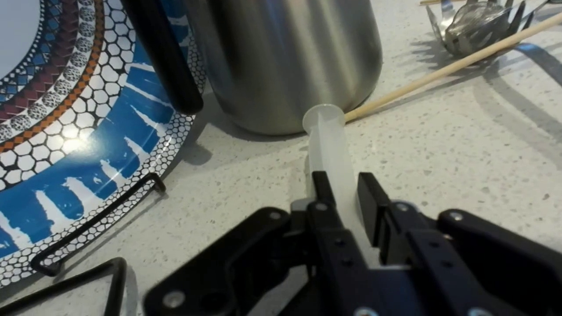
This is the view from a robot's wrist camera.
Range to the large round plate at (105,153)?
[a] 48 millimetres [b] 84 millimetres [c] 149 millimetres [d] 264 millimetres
d
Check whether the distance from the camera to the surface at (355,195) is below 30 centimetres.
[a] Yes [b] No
a
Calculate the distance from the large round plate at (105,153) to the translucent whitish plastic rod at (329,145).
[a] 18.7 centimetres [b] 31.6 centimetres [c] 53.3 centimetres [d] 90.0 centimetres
a
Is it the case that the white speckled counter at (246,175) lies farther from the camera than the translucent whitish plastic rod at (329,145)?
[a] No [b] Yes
b
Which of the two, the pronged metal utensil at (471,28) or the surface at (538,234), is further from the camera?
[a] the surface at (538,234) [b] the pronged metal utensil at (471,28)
b
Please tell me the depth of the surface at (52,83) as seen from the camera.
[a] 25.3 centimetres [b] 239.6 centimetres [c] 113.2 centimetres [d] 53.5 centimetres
a
